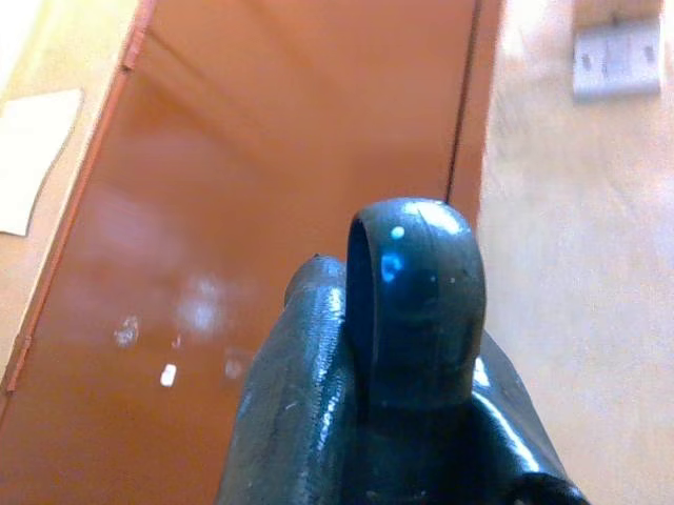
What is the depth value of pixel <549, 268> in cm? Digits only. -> 50.6
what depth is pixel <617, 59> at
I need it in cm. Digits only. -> 53.4
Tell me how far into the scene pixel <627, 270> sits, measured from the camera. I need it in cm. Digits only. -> 47.1
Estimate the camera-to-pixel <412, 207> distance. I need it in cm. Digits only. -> 6.4
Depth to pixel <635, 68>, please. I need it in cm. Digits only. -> 52.3
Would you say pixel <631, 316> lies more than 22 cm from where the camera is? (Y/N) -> Y
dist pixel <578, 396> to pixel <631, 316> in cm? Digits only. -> 10.2
